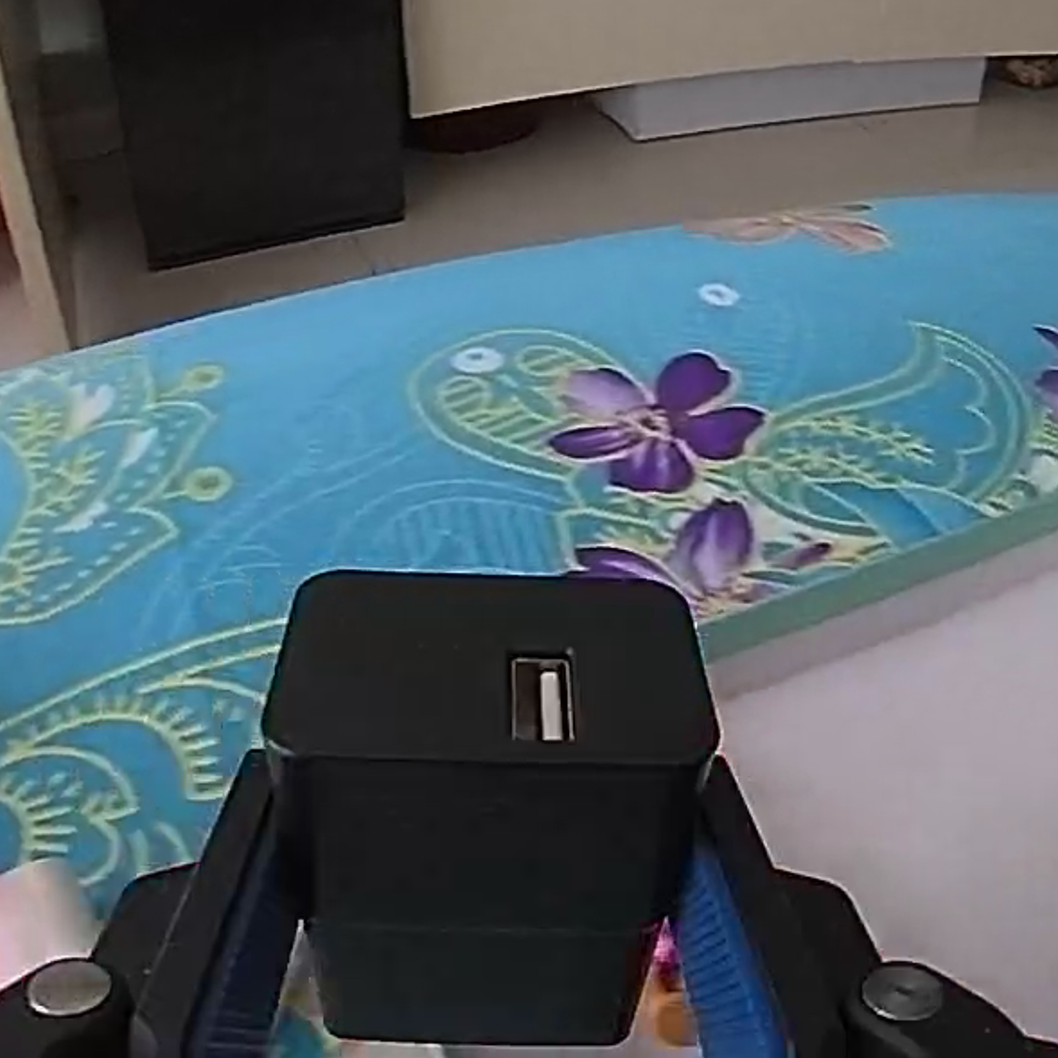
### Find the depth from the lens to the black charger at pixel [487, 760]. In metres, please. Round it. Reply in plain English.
Seen from the camera, the black charger at pixel [487, 760] lies at a depth of 0.09 metres.

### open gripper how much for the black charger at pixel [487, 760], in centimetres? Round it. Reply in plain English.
The breadth of the black charger at pixel [487, 760] is about 4 centimetres.

